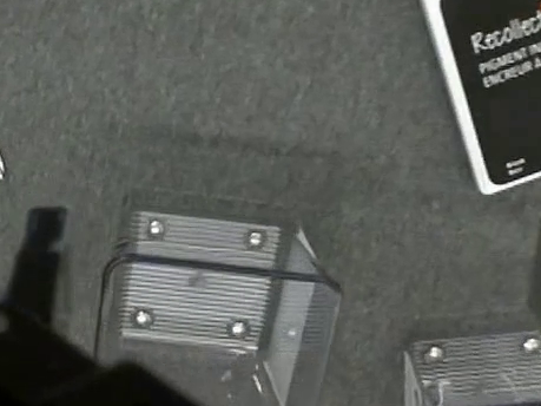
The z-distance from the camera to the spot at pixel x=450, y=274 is 0.466 meters.
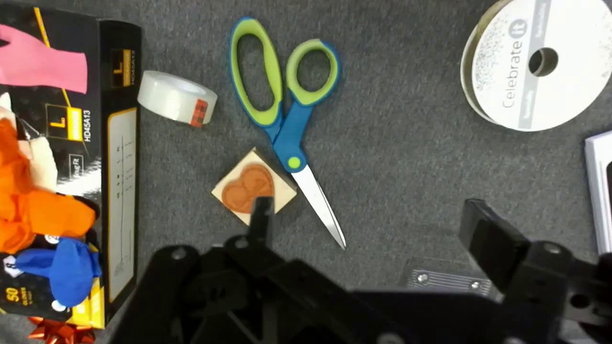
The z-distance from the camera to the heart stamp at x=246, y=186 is 0.284 meters.
